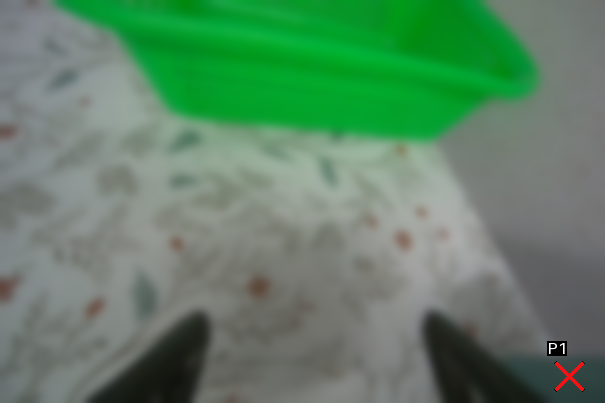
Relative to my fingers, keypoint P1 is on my right.
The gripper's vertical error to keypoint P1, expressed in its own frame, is 50 millimetres down.
